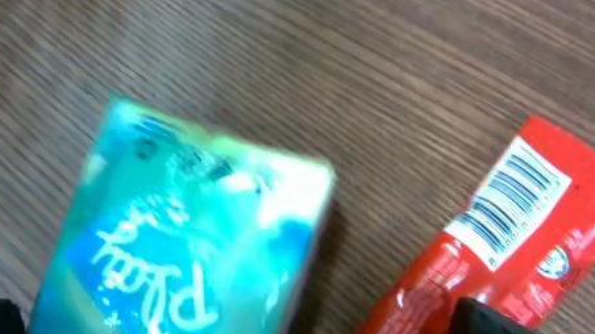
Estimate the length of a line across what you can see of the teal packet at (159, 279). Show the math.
Real span ≈ 4.8 cm
Opposite edges: (56, 248), (290, 320)
Apparent span = √((290 - 56)² + (320 - 248)²) = 245 px
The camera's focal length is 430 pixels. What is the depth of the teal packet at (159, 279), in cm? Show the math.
Distance = focal length × real span / apparent span = 430 × 4.8 / 245 = 8.4 cm
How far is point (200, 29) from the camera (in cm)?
12.6
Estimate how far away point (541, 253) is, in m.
0.10
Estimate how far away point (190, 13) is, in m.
0.13
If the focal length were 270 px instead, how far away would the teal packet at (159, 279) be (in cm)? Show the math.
Distance = focal length × real span / apparent span = 270 × 4.8 / 245 = 5.3 cm
